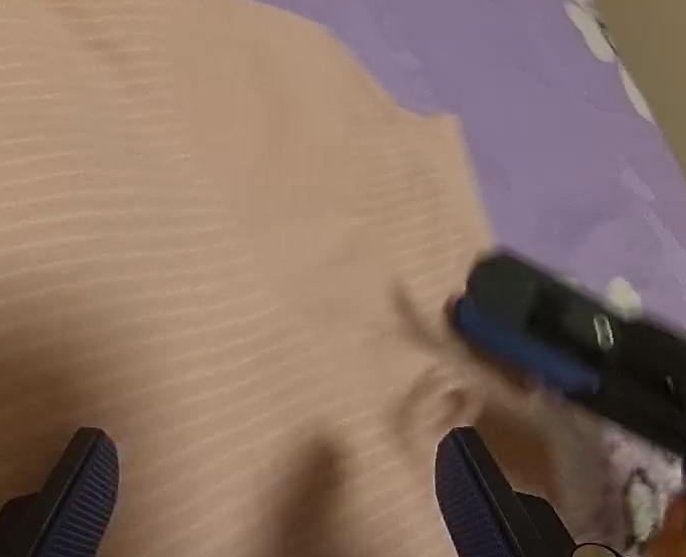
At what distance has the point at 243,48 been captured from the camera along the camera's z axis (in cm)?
23.7

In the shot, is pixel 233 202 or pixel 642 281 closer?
pixel 233 202

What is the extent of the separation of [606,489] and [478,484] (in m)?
0.225

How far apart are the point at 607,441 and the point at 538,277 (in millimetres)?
174

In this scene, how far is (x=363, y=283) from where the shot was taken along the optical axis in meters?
0.226

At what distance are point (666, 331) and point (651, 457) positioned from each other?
21.2 cm

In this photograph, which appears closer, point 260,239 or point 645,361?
point 645,361

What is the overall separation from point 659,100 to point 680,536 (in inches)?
35.05

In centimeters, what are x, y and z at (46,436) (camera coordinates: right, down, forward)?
(-7.2, 3.9, 13.6)

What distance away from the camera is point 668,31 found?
0.863 meters

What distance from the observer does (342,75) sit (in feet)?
0.886

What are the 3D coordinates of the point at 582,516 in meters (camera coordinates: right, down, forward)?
(0.116, 0.112, 0.265)

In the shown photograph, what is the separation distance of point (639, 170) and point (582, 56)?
120 mm

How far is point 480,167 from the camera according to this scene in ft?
1.069

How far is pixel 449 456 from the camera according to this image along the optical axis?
0.365 feet

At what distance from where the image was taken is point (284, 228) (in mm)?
215

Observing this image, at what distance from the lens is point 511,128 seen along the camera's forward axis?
0.366m

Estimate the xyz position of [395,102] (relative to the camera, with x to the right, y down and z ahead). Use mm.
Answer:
(28, -89, 306)

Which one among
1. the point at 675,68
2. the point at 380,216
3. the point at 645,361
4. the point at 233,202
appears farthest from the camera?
the point at 675,68

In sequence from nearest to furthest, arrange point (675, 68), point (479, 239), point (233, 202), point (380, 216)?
point (233, 202), point (380, 216), point (479, 239), point (675, 68)

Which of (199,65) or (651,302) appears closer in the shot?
(199,65)

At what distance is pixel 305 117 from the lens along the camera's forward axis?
0.247 metres

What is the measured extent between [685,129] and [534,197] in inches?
28.13
